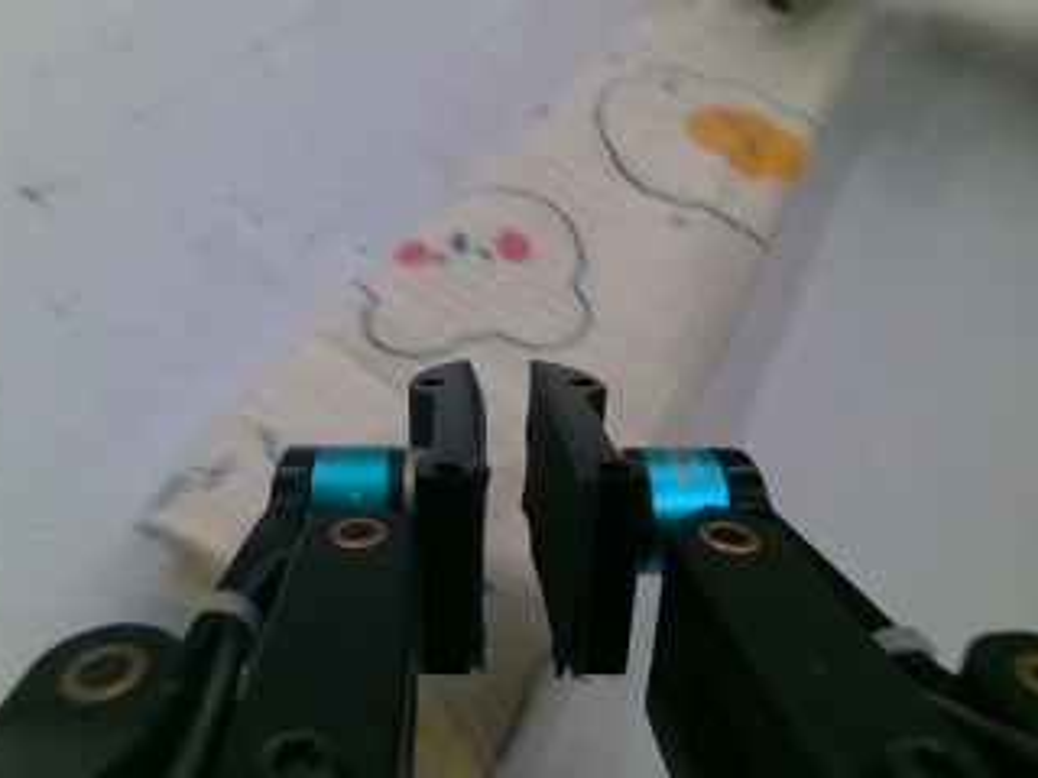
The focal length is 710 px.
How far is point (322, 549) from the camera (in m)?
0.07
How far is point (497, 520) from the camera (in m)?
0.11
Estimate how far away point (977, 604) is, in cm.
15.0
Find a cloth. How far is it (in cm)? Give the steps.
Pixel: (582, 264)
Endpoints: (391, 247), (688, 414)
Size in pixels = √((688 − 391)² + (414 − 247)²) = 341 px
Actual size ≈ 7.3 cm
Depth = focal length × actual size / size in pixels = 710 × 7.3 / 341 = 15.2 cm
